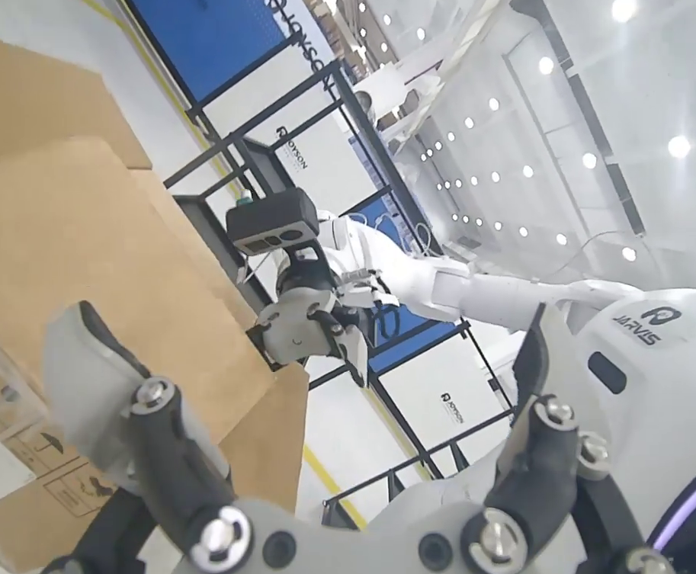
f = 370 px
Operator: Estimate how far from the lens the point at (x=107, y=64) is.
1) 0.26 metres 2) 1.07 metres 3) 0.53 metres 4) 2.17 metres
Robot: 4
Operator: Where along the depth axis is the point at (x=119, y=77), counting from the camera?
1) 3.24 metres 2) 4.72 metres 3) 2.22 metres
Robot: 3
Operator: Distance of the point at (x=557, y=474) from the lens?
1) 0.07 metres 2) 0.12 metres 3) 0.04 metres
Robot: 1
